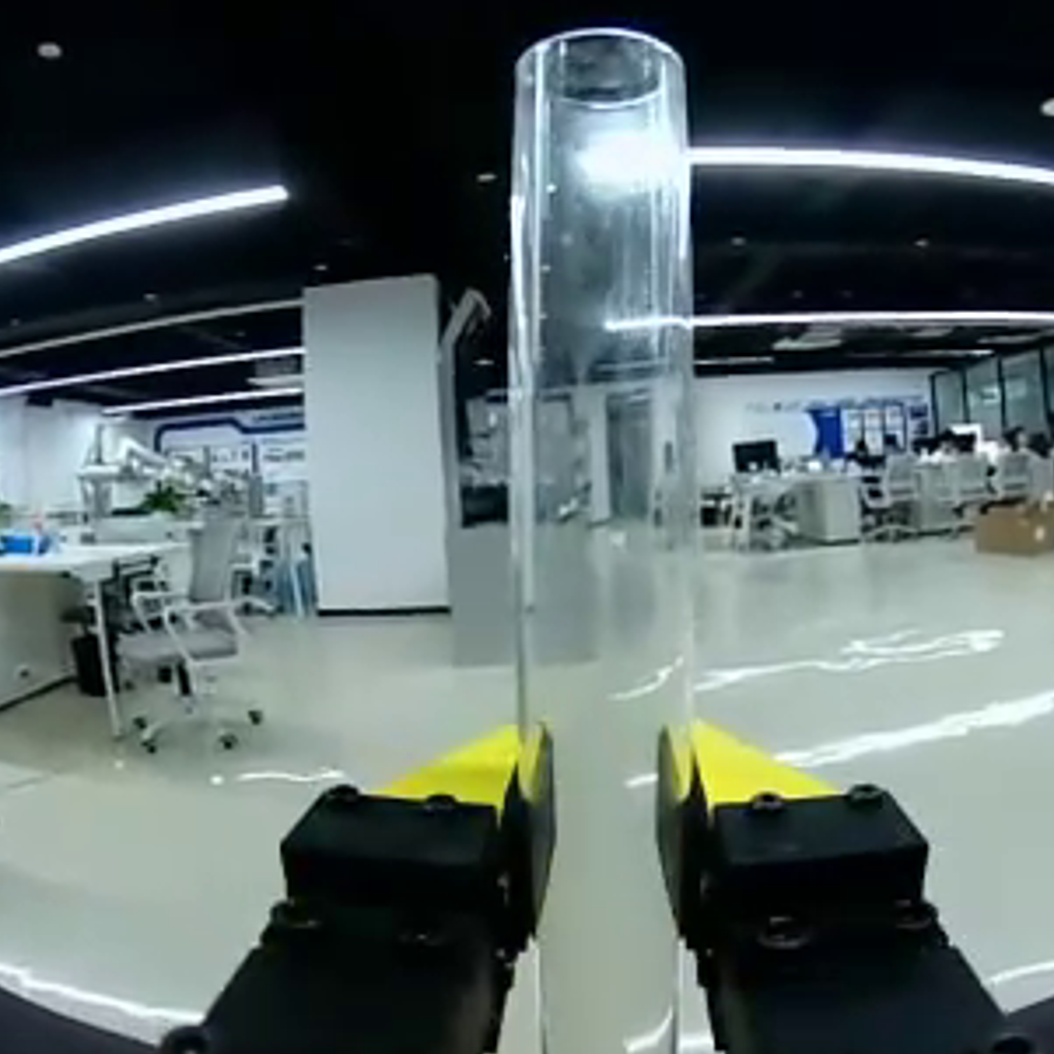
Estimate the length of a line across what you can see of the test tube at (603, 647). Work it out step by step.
Physical size: about 2.1 cm
Endpoints: (519, 647), (691, 647)
Apparent size = 691 - 519 = 172 px
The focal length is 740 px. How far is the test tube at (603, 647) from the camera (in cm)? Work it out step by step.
Distance from the camera = focal length * physical size / apparent size = 740 * 2.1 / 172 = 9.0 cm
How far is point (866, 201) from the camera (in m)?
4.244
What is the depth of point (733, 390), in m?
5.587
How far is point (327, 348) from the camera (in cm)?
483.2
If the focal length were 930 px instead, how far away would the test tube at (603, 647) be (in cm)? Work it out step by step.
Distance from the camera = focal length * physical size / apparent size = 930 * 2.1 / 172 = 11.4 cm
